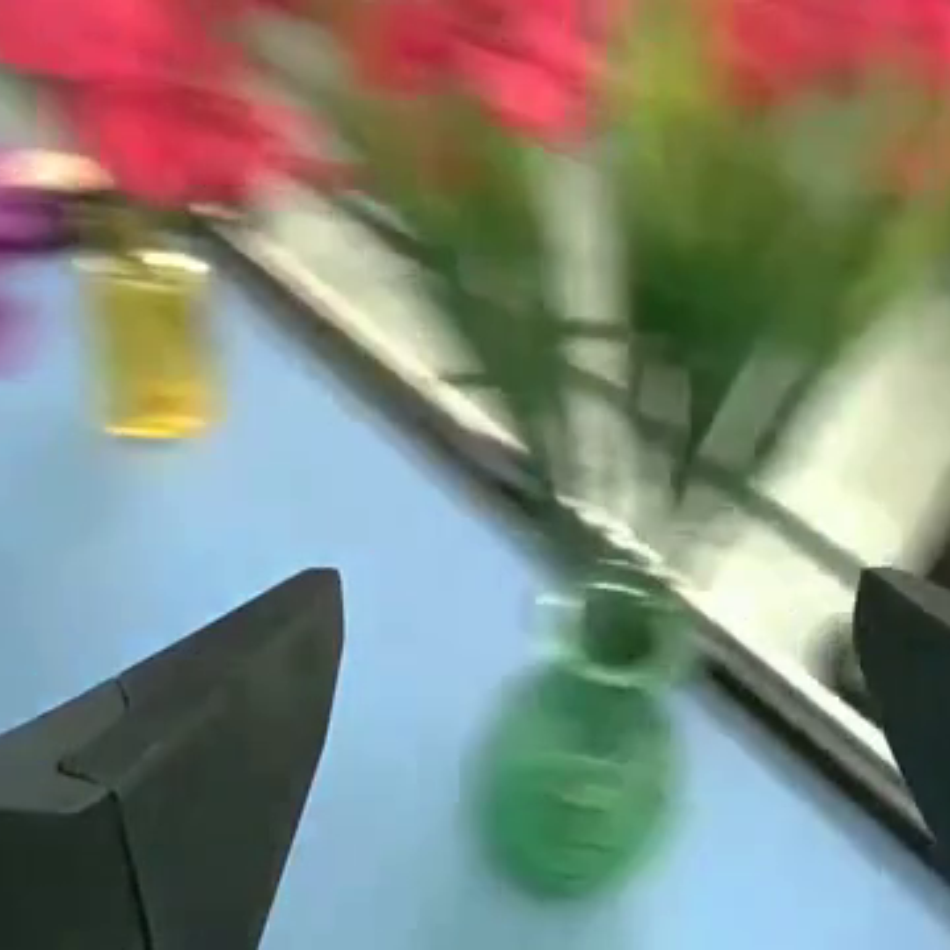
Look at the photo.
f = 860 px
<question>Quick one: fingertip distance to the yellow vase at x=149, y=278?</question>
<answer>40.4 cm</answer>
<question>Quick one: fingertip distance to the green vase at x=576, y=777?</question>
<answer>18.9 cm</answer>
